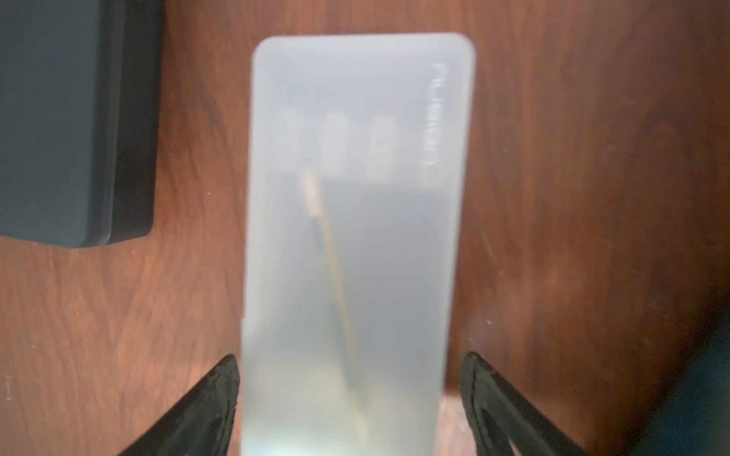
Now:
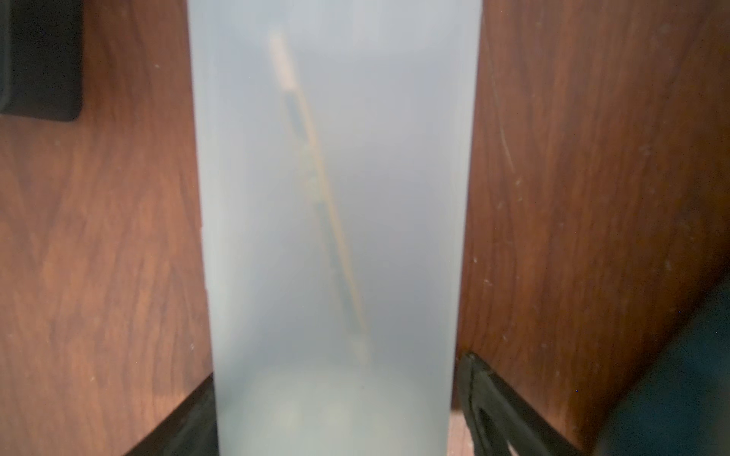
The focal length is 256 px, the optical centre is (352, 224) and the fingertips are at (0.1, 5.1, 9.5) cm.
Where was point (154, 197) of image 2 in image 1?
[204, 291]
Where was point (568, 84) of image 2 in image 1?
[536, 193]
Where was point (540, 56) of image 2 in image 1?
[509, 173]
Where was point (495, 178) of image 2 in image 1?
[480, 270]
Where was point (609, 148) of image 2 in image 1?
[577, 243]
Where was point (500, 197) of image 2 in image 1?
[487, 284]
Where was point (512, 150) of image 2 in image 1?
[493, 247]
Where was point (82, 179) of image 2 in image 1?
[150, 279]
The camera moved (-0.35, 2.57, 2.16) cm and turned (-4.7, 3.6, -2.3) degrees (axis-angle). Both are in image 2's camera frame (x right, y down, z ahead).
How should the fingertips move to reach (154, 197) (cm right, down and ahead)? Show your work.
Same point in image 1: (204, 291)
Lens distortion: small, but non-square pixels can throw off triangulation
Depth by eye ≈ 9.4 cm
Right of the camera = (x − centre x) × depth ÷ focal length = (154 − 352) × 9.4 ÷ 256 = -7.3 cm
Down from the camera = (y − centre y) × depth ÷ focal length = (197 − 224) × 9.4 ÷ 256 = -1.0 cm
From the fingertips = (right, down, depth) − fingertips = (-7.3, -1.0, 9.4) − (0.1, 5.1, 9.5) = (-7.4, -6.1, -0.1) cm
Between the fingers? no
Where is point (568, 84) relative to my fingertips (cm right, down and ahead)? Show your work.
Same point in image 1: (536, 193)
Lens distortion: small
Corrected for the turn = (536, 193) rotated by (4.7, -3.6, 2.3) degrees = (516, 180)
Shift in y = 180 − 84 = 96 px
Pixels from centre = 180 − 224 = -44 px
Depth = (focal length × move down − pixels from centre × move ahead) ÷ shift = (256 × 2.57 − (-44) × 2.16) ÷ 96 = (657.92 − (-95.04)) ÷ 96 = 752.96 ÷ 96 = 7.8 cm
Right of the camera ≈ 6.7 cm
Down from the camera ≈ -4.0 cm
From the fingertips = (right, down, depth) − fingertips = (6.7, -4.0, 7.8) − (0.1, 5.1, 9.5) = (6.6, -9.1, -1.7) cm
Between the fingers? no
